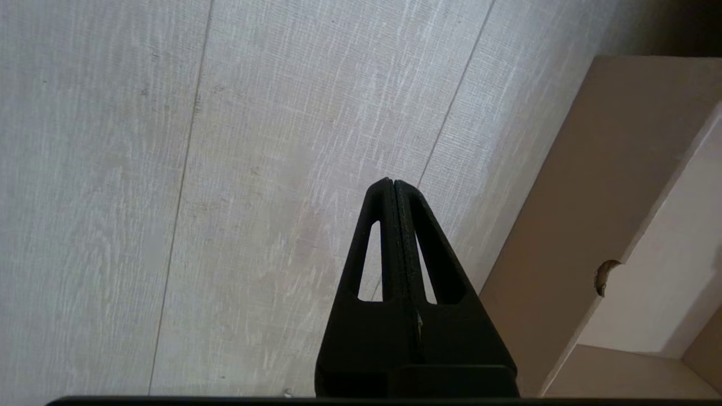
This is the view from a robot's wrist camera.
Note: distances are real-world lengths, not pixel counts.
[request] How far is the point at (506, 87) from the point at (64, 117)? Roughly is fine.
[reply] approx. 14 in
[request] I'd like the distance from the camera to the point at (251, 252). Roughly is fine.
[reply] approx. 14 in
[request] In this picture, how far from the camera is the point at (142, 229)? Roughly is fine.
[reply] approx. 13 in
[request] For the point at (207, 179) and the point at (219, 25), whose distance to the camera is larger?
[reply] the point at (207, 179)
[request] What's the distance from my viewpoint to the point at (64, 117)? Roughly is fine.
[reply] approx. 11 in
